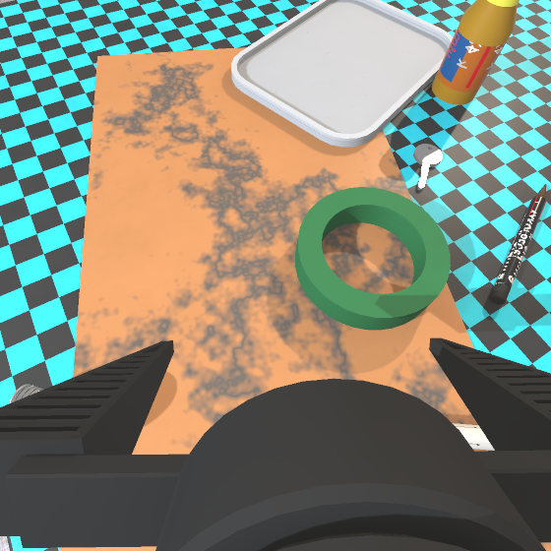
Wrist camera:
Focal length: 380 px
Is the key seen at column 426, row 160 further away from the camera than the tray seen at column 342, row 68? (yes/no) -> No
I need to know: is the pen seen at column 518, row 249 nearer the camera than the bottle seen at column 474, row 49 is? (yes/no) -> Yes
If you measured straight from the bottle seen at column 474, row 49 to the tray seen at column 342, row 68 with a ruler, what would you get? Tell me briefly. -> 0.125 metres
